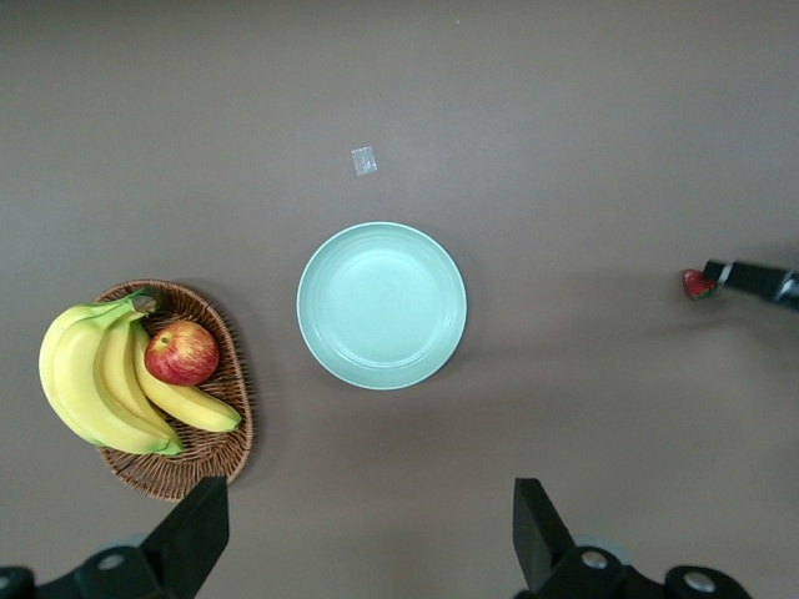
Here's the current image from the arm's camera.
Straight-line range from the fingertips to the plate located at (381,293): 424 mm.
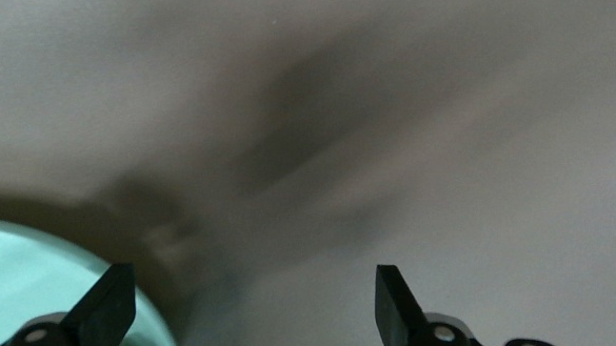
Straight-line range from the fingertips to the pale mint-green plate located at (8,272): 110 mm.
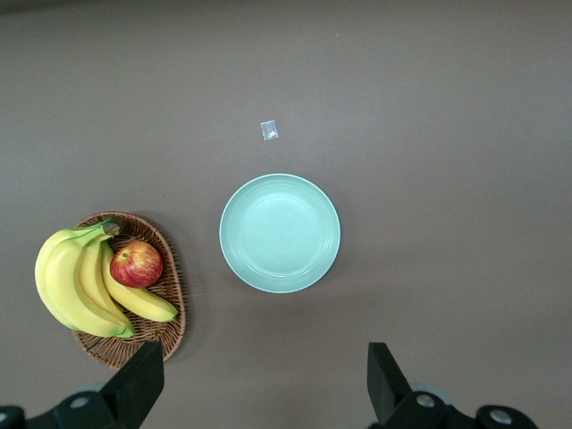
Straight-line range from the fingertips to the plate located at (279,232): 423 mm.
